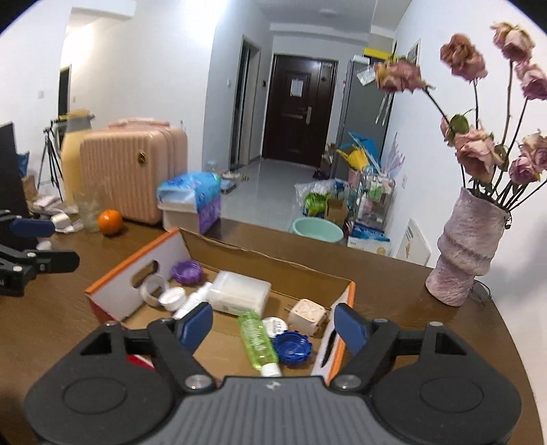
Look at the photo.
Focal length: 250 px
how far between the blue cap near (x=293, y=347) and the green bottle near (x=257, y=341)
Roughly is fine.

around 5 cm

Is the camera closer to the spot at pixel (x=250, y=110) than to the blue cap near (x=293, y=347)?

no

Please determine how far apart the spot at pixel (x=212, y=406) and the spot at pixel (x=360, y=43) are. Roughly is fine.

around 484 cm

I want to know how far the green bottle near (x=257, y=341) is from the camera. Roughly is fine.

around 31 cm

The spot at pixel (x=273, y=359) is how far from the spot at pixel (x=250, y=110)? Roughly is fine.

around 404 cm

